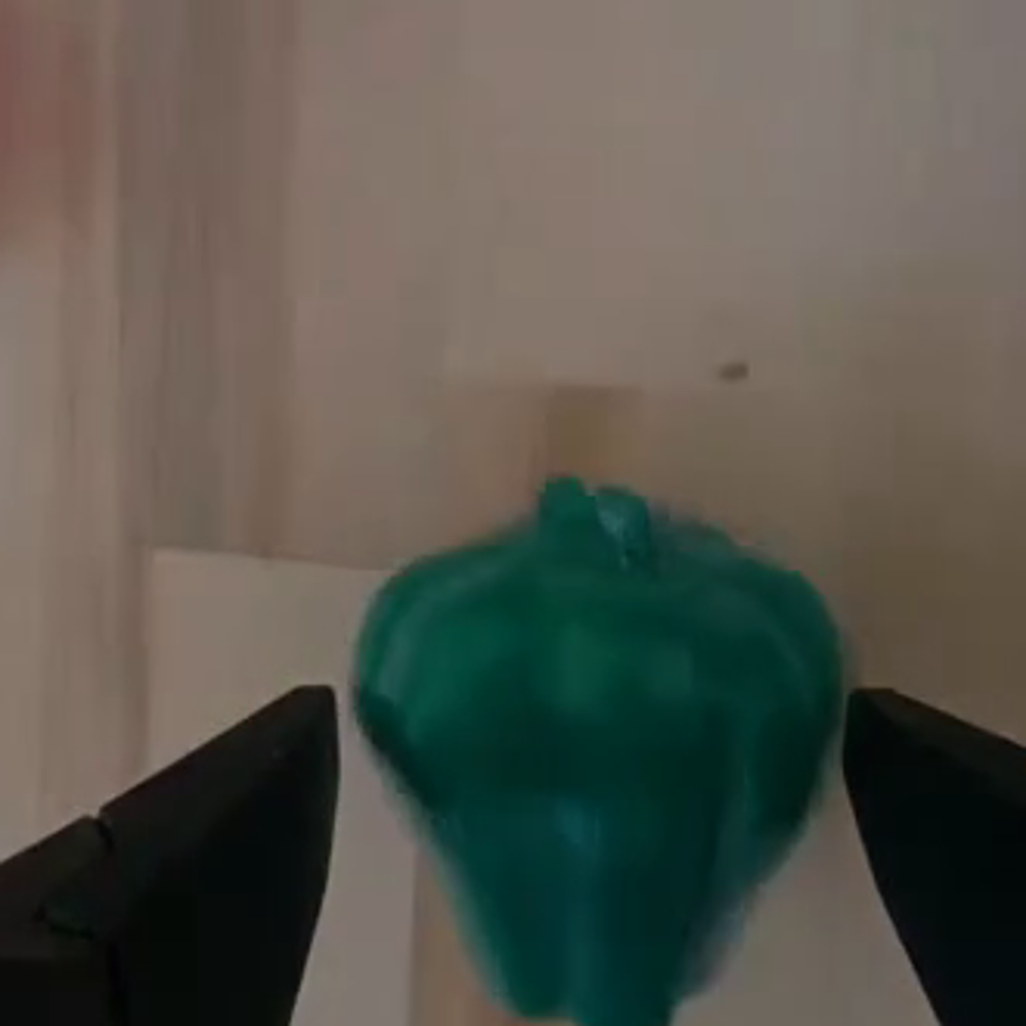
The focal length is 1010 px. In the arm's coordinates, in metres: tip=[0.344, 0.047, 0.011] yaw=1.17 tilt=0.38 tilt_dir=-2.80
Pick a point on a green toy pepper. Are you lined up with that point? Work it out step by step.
Green toy pepper: at (596, 773)
Where the gripper would land: (596, 742)
Error right in the picture ≈ 0.004 m
Error up in the picture ≈ 0.002 m
Picture right, in the arm's axes = (cos(yaw), sin(yaw)) = (cos(1.17), sin(1.17)) = (0.390, 0.921)
Picture up, in the arm's axes = (-sin(yaw), cos(yaw)) = (-0.921, 0.390)
Move = error right * picture right + error up * picture up = 0.004 * (0.390, 0.921) + 0.002 * (-0.921, 0.390) = (0.000, 0.004) m
New position = tip + move = (0.344, 0.047) + (0.000, 0.004) = (0.344, 0.051) m
Length of the move = sqrt(0.000^2 + 0.004^2) = 0.004 m
Lined up (within 0.02 m)? 0.004 < 0.02, so yes
